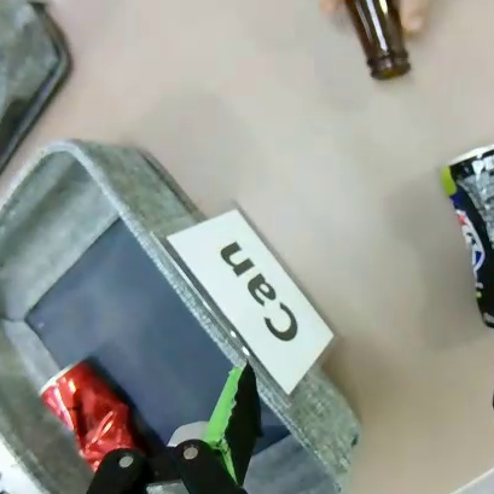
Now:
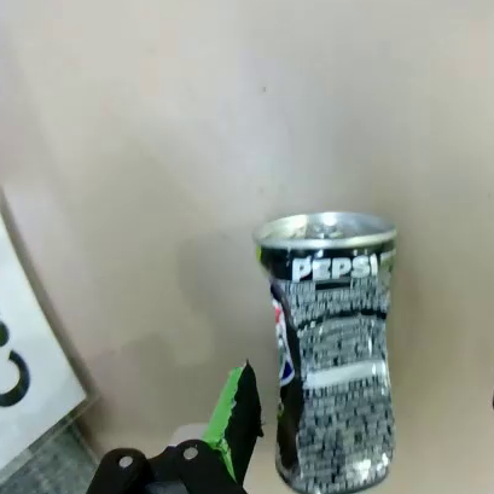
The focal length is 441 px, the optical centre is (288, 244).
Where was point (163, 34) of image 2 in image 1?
[338, 71]
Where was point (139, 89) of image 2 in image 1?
[333, 108]
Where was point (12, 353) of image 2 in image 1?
[281, 304]
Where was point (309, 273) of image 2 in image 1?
[483, 167]
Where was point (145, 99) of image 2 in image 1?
[339, 113]
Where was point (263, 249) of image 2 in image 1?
[451, 167]
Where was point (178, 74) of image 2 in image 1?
[355, 93]
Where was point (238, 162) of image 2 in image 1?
[409, 136]
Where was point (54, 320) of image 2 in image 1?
[298, 283]
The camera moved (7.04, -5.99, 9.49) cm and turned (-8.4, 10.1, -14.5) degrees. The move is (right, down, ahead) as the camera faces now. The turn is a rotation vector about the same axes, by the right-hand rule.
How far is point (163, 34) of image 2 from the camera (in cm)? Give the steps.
Match in image 1: (338, 71)
Lens distortion: too large to triangulate
Estimated depth ≈ 16.4 cm
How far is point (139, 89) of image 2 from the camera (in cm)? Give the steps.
Match in image 1: (333, 108)
Lens distortion: too large to triangulate
Estimated depth ≈ 17.0 cm
